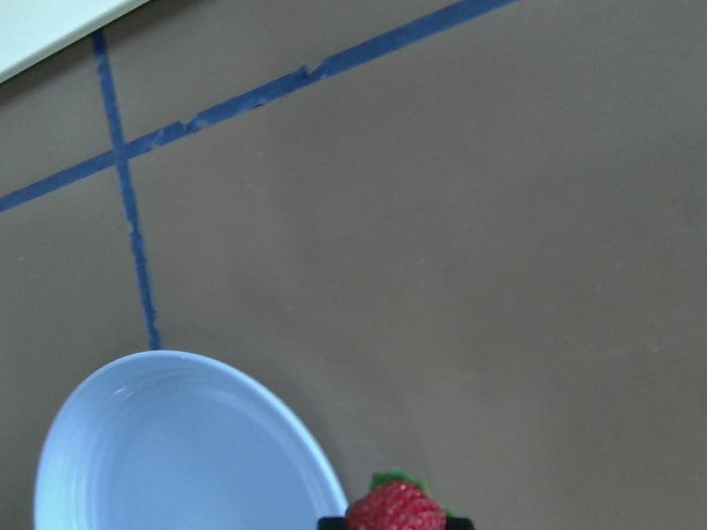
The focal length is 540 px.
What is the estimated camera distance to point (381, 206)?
0.842 feet

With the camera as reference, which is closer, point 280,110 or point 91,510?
point 280,110

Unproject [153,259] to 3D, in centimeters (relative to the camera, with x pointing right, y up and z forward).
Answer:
(-11.5, 0.3, 30.9)

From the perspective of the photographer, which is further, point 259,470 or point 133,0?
point 133,0

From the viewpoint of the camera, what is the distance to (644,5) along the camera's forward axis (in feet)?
0.701

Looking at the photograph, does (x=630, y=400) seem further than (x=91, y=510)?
No

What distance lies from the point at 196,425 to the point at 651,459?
218mm

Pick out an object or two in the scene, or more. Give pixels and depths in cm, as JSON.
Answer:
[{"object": "small red strawberry", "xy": [395, 514], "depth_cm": 14.7}]

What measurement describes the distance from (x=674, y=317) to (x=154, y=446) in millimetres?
268

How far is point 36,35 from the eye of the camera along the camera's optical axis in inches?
13.43

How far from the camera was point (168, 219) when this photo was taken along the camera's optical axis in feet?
1.001

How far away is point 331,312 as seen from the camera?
266 mm

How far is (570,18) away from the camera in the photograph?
22.4 cm

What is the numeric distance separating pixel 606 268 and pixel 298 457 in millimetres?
165

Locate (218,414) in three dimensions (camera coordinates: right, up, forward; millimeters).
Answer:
(-72, -79, 286)

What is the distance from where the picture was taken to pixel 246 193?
28.5cm

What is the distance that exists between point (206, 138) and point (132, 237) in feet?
0.249

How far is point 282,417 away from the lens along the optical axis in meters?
0.251
